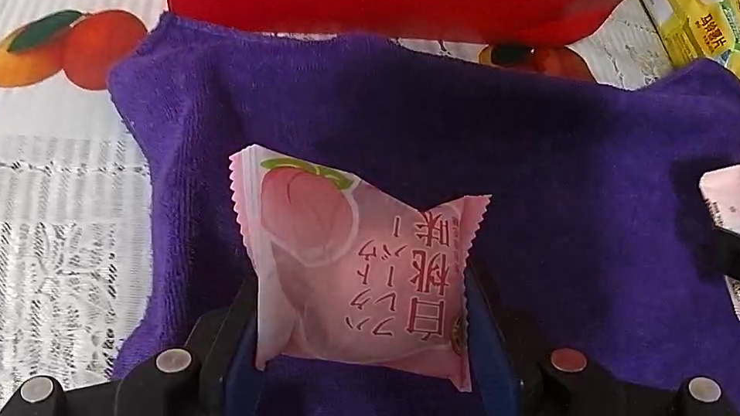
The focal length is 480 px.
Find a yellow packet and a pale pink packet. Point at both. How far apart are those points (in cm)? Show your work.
Yellow packet: at (701, 15), depth: about 27.2 cm
Pale pink packet: at (358, 273), depth: about 10.9 cm
Offset across the image: about 27.4 cm
Depth offset = 27.2 - 10.9 = 16.3 cm
Straight-line distance = sqrt(offset across the image^2 + depth offset^2) = sqrt(27.4^2 + 16.3^2) = 31.9 cm
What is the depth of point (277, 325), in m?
0.099
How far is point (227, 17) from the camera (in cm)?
19.7
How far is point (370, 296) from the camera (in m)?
0.108
